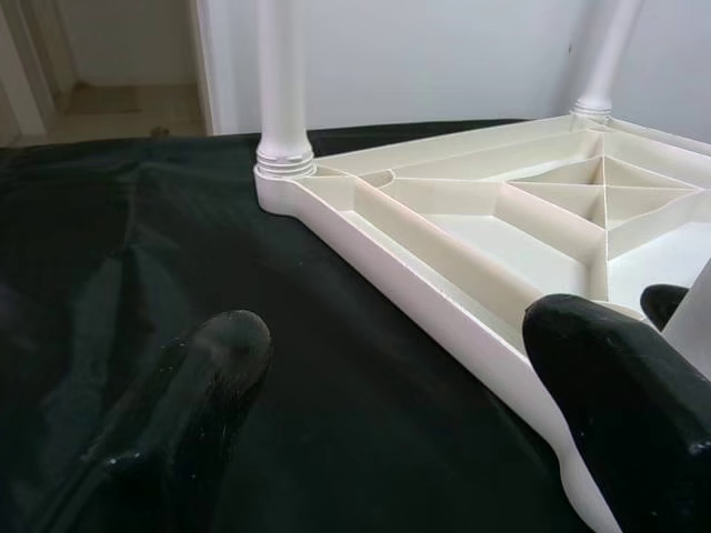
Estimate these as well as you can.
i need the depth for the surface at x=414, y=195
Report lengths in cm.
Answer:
Somewhere near 41.7 cm.
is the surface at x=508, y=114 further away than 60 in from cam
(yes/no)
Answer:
no
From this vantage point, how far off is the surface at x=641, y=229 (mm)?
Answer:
Around 370 mm.
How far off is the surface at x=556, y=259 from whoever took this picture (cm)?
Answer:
The surface at x=556, y=259 sits about 36.5 cm away.
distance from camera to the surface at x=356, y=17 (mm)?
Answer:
About 527 mm.
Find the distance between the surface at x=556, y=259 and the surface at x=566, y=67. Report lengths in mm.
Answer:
About 433 mm apart.
